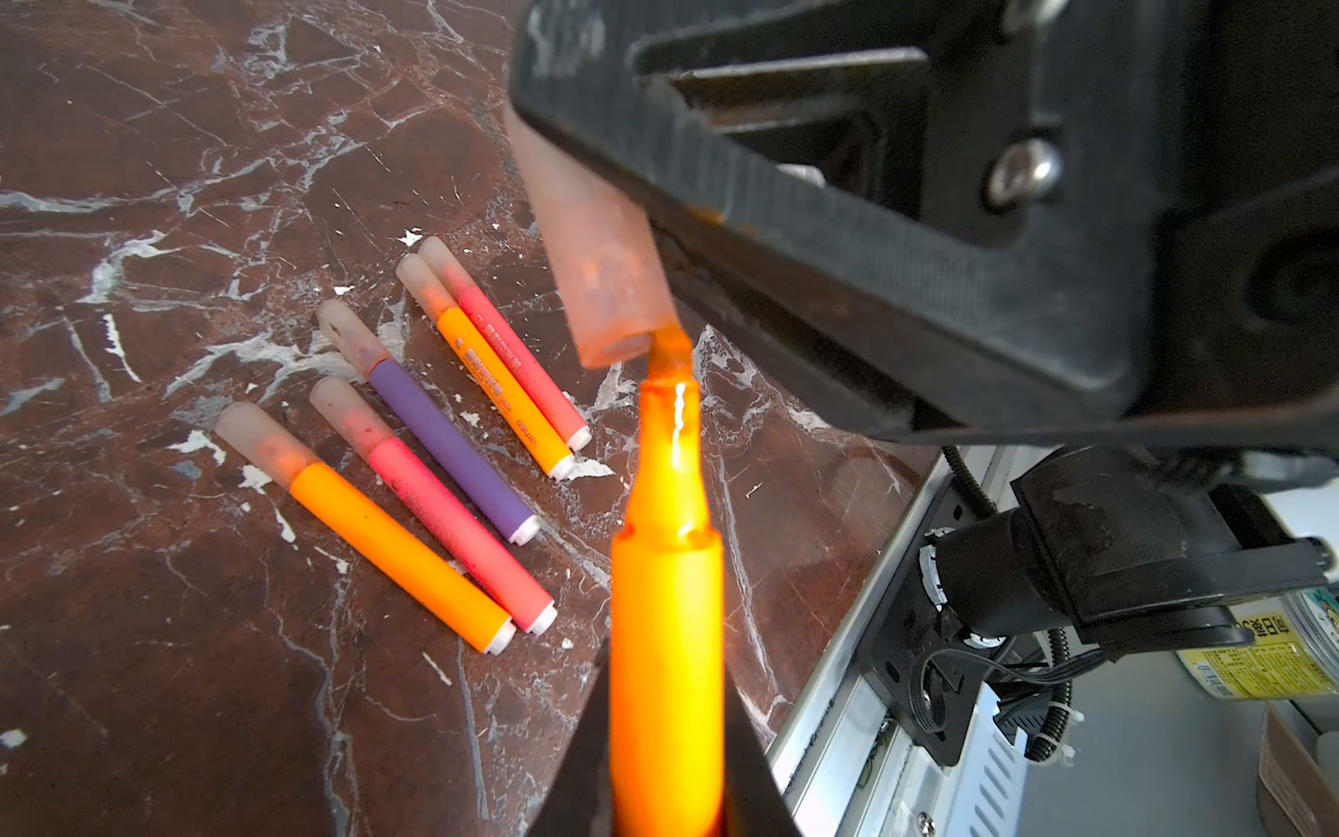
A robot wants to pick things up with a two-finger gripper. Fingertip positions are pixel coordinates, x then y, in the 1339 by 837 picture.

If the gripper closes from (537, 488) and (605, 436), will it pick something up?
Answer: No

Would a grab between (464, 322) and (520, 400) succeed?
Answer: No

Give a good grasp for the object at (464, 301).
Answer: [[446, 381], [531, 342]]

